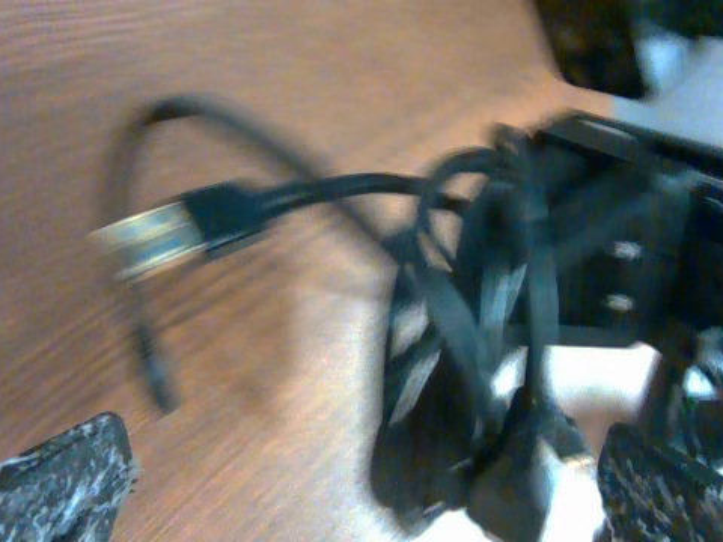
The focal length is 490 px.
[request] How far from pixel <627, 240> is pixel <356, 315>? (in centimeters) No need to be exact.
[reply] Somewhere around 20 cm.
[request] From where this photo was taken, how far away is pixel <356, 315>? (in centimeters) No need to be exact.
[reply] About 32 cm from the camera.
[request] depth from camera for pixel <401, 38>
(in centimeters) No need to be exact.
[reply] Looks like 44 cm.
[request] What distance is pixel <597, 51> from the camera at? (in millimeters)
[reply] The camera is 155 mm from pixel <597, 51>.
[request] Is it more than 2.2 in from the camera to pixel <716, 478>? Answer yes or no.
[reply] yes
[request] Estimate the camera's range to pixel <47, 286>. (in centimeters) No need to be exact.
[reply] Pixel <47, 286> sits about 24 cm away.
